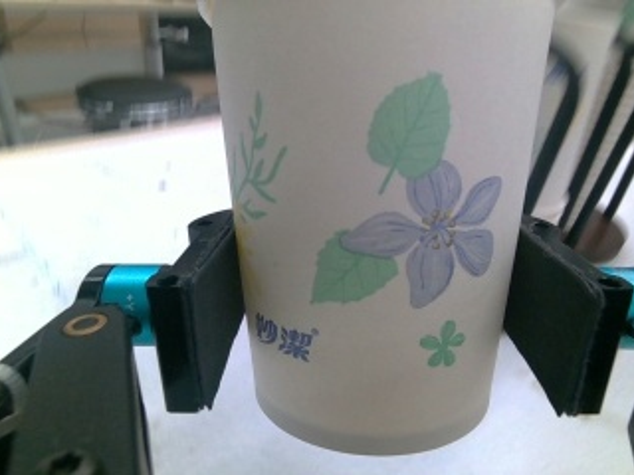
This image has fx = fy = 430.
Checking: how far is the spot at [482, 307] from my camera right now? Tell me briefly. Depth: 8.4 centimetres.
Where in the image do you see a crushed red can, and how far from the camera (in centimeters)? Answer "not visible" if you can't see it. not visible
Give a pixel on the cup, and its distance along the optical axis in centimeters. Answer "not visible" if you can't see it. [375, 220], 7.3 centimetres
